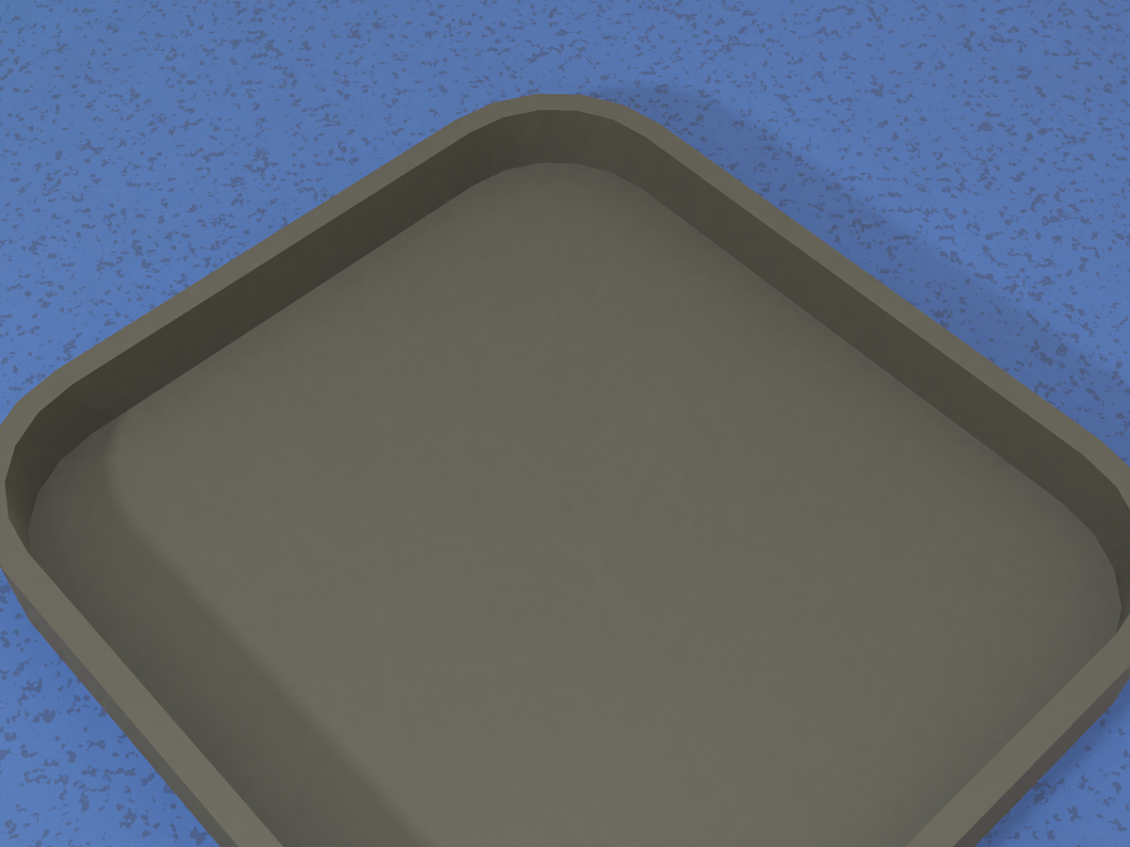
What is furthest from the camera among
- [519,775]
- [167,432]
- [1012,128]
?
[1012,128]

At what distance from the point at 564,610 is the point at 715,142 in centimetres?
12.9

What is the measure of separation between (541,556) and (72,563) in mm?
88

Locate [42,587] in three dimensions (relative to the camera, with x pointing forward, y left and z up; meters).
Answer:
(0.286, 0.091, -0.028)

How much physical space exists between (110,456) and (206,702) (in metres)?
0.059

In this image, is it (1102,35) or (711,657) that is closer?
(711,657)

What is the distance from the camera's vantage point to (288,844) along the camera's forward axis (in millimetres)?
275

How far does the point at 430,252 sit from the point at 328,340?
0.103ft

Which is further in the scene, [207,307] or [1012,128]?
[1012,128]

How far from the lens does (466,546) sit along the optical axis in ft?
1.015

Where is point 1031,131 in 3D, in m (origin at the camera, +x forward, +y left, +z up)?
(0.379, -0.107, 0.067)

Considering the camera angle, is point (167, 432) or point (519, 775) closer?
point (519, 775)

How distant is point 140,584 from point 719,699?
0.108 meters

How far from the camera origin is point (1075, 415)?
331mm

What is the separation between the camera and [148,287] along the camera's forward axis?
35.2 centimetres

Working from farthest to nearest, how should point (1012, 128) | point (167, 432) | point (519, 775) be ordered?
point (1012, 128)
point (167, 432)
point (519, 775)

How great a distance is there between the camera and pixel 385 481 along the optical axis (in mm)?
318

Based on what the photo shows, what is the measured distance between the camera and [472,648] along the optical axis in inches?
11.67

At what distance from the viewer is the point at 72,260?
35.7 cm

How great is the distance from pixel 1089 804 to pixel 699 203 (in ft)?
0.475

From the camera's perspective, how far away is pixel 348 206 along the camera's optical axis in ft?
1.115

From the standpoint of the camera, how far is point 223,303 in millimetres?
329

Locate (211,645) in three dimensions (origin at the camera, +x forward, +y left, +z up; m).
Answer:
(0.297, 0.064, -0.040)
